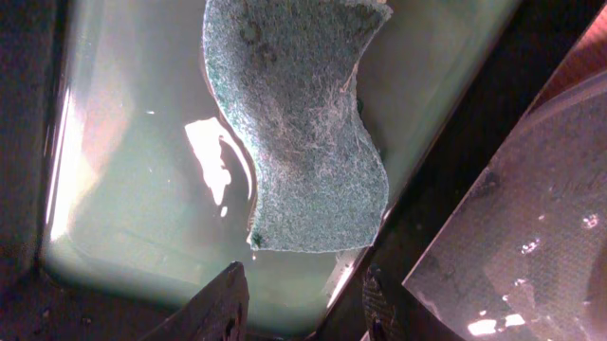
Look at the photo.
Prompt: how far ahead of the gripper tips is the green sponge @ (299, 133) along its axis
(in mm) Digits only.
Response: 52

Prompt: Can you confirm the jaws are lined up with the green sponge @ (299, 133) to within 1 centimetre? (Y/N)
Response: N

